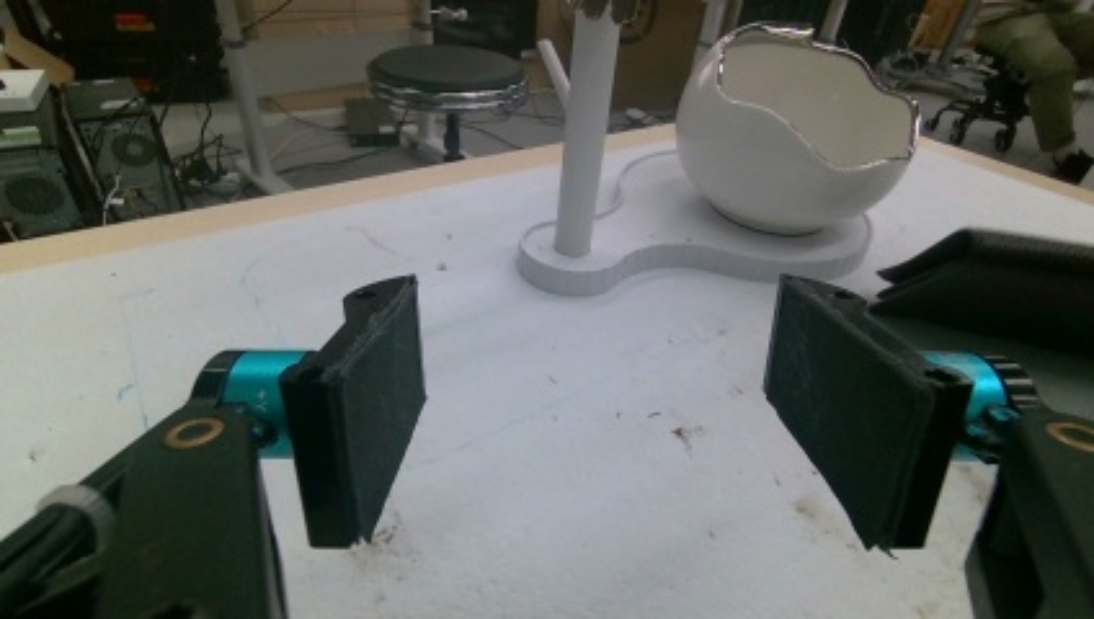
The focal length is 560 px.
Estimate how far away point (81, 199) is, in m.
1.12
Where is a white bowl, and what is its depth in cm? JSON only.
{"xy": [803, 96], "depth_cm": 35.6}
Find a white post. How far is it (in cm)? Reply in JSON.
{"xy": [597, 32], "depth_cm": 23.2}
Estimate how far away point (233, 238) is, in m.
0.31
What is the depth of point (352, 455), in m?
0.07
